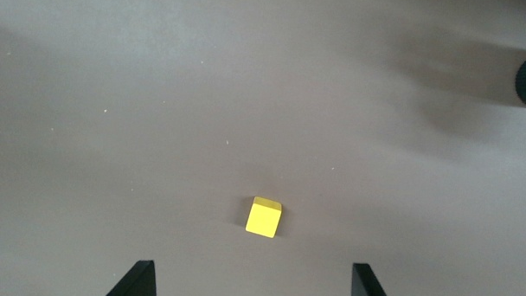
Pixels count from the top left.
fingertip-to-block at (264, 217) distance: 40 centimetres
